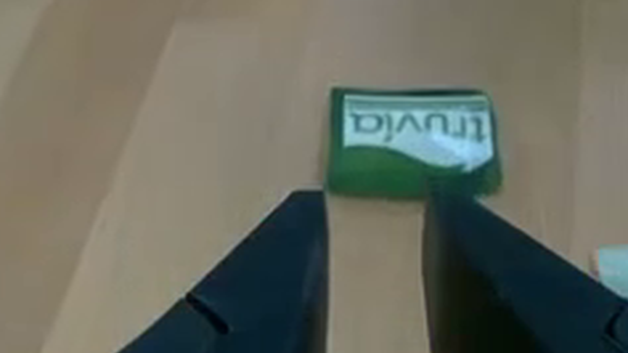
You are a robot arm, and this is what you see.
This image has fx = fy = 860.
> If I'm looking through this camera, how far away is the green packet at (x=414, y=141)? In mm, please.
269 millimetres
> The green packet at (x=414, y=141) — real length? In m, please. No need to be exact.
0.05 metres
